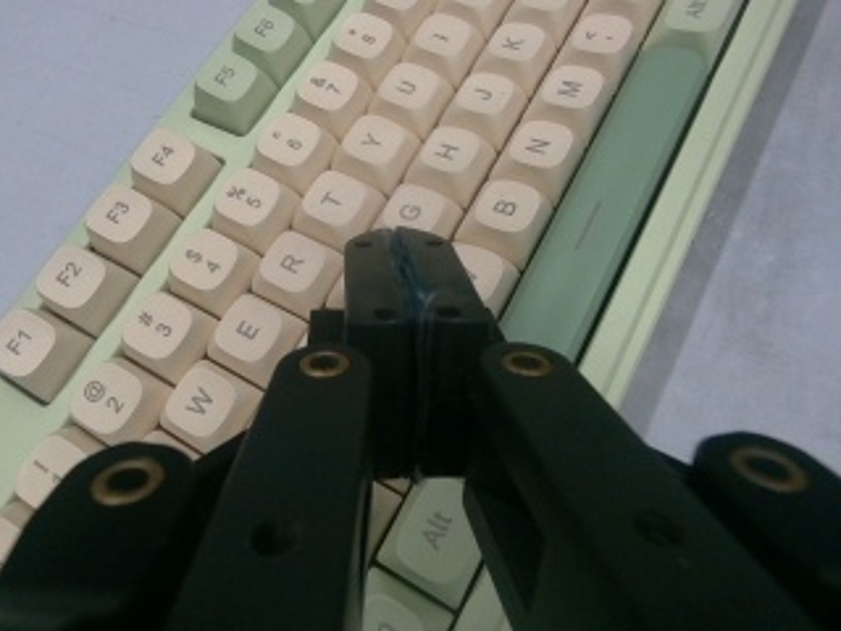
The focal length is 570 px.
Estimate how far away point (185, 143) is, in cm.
14.6
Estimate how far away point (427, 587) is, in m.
0.103
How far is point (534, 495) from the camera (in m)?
0.063
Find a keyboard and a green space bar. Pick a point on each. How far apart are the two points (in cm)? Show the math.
Keyboard: pixel (516, 124), depth ≈ 14.4 cm
Green space bar: pixel (566, 282), depth ≈ 12.1 cm
Gap in the image plane ≈ 4.1 cm
Depth gap = 14.4 − 12.1 = 2.3 cm
Distance = √(gap in the image plane² + depth gap²) = √(4.1² + 2.3²) = 4.7 cm
